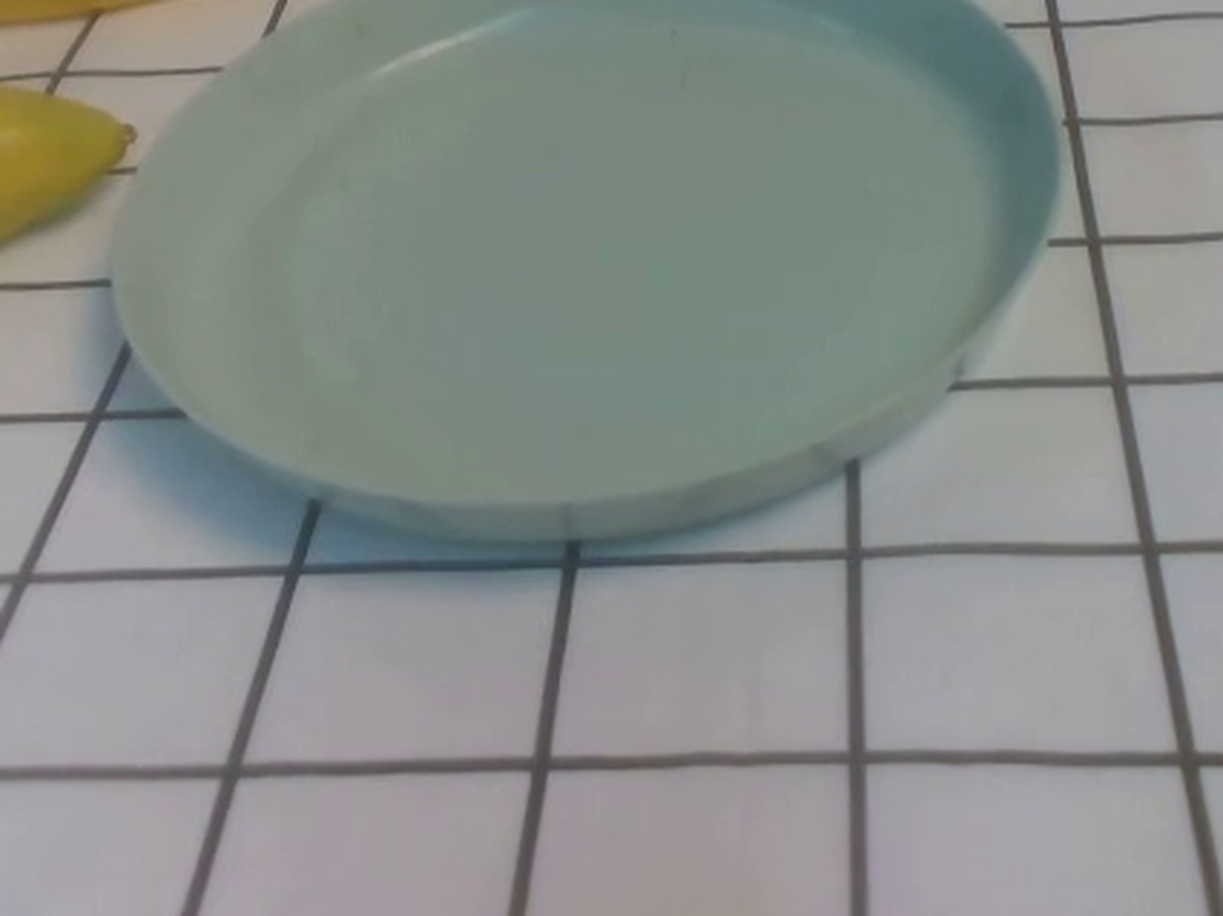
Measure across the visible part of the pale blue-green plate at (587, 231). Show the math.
Physical span ≈ 18.6 cm
Edge pixels: (122, 232), (1046, 232)
Span in pixels = 1046 - 122 = 924 px
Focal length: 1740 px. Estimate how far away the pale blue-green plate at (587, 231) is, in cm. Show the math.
Depth = focal length · physical span / span in pixels = 1740 · 18.6 / 924 = 35.0 cm
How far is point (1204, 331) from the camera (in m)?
0.332
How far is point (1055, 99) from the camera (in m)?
0.396
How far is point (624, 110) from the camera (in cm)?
40.3
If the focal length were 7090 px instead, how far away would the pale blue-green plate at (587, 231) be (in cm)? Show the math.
Depth = focal length · physical span / span in pixels = 7090 · 18.6 / 924 = 142.7 cm
